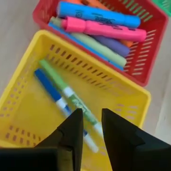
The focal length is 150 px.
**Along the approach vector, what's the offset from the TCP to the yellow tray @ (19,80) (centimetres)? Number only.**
4.5

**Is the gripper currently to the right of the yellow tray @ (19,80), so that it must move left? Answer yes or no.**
Yes.

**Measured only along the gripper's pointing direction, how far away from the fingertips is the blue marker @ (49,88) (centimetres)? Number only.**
7.9

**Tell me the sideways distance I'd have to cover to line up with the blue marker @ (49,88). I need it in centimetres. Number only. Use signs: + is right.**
-4.3

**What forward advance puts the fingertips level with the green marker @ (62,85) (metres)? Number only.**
0.073

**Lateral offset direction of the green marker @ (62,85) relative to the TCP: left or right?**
left

